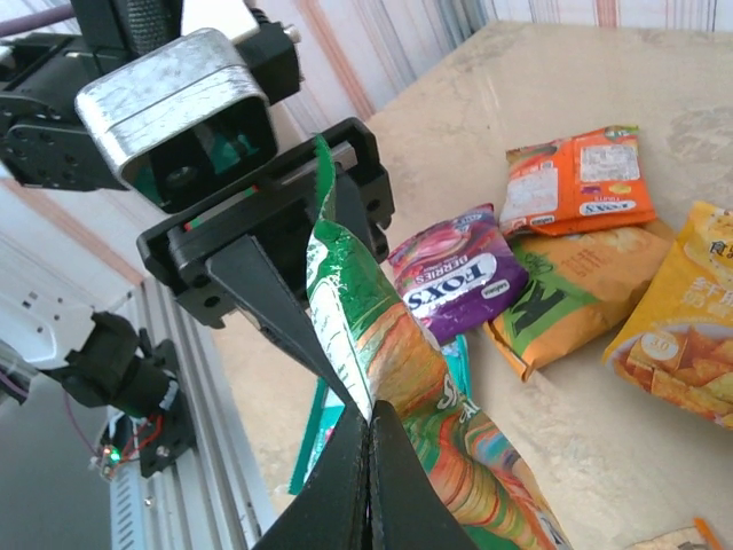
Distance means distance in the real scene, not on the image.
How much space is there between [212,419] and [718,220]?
0.511m

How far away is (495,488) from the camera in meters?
0.111

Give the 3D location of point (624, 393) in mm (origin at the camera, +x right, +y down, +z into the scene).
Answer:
(191, 89, 327)

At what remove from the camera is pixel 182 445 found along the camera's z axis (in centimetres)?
49.9

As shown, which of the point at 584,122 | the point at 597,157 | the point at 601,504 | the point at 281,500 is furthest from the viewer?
the point at 584,122

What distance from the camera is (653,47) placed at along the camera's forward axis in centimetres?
55.7

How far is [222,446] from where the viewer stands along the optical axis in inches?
18.89

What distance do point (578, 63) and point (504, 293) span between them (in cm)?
41.7

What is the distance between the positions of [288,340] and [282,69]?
85 mm

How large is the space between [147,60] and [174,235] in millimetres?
69

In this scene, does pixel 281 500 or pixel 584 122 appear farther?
pixel 584 122

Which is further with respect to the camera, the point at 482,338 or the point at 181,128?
the point at 482,338

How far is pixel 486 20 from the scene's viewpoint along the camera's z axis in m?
0.826

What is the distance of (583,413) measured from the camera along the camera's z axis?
33.2 cm

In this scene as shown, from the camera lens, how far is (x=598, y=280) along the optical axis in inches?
13.69

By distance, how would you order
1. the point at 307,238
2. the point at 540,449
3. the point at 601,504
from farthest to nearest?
the point at 540,449 → the point at 601,504 → the point at 307,238

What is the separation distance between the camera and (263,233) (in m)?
0.168

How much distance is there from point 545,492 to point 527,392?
0.076 m

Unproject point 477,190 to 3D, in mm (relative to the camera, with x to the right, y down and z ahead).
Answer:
(136, -98, 543)

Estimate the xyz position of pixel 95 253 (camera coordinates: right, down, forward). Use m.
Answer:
(-0.457, -0.031, 0.763)

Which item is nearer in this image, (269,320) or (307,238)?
(269,320)

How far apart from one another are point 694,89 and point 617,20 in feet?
0.660

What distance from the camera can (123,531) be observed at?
470 millimetres
